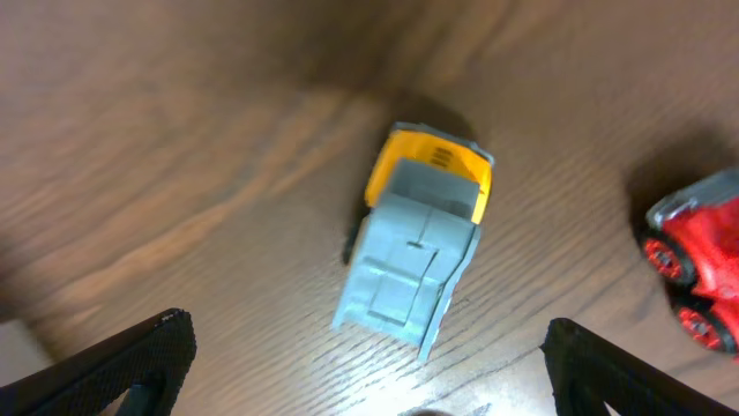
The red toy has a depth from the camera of 183 millimetres.
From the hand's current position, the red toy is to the right.
